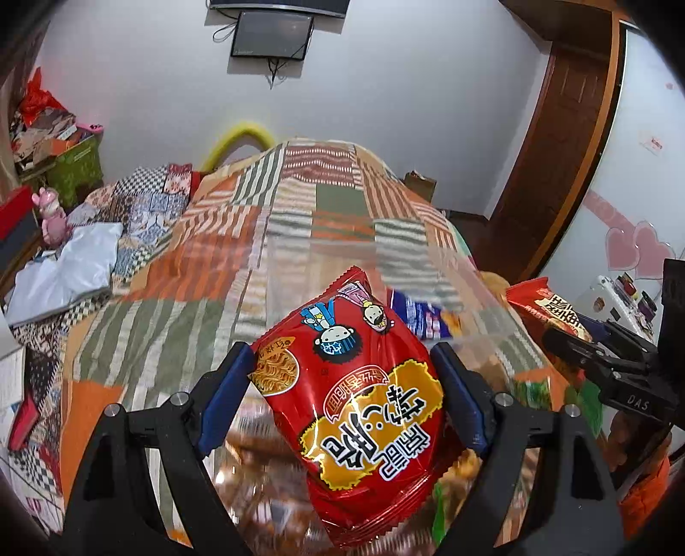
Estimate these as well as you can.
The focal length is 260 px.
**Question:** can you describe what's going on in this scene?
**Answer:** a black gripper is holding up a shiny snack packet with cartoon figures on it, above a clear bin with more packets around it. behind that is a bed with a patterned cover in a room with pale walls and a brown door. another gripper on the right is holding a packet too.

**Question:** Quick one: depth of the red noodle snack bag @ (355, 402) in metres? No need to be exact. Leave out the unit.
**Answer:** 0.09

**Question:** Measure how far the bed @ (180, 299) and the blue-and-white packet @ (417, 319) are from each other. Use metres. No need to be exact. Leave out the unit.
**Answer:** 0.28

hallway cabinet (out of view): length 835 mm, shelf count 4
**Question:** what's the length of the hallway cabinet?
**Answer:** the hallway cabinet is 835 mm long.

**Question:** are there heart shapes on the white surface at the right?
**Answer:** yes, there are pink hearts on it.

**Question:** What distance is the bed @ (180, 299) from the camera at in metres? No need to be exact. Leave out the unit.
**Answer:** 0.28

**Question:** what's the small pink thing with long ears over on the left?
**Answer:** it looks like a pink toy rabbit.

